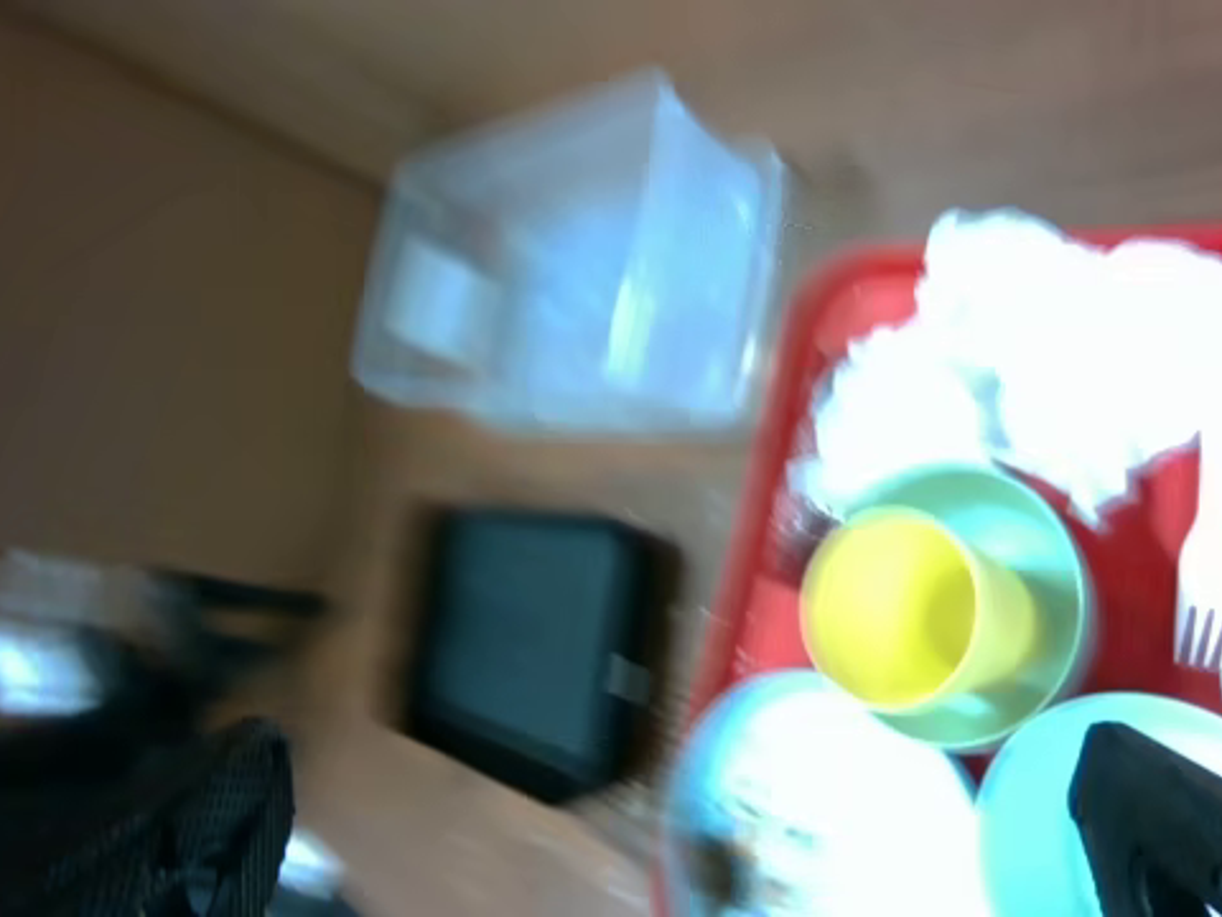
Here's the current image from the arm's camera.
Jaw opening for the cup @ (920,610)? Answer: approximately 8.4 centimeters
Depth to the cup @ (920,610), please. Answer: approximately 33.3 centimeters
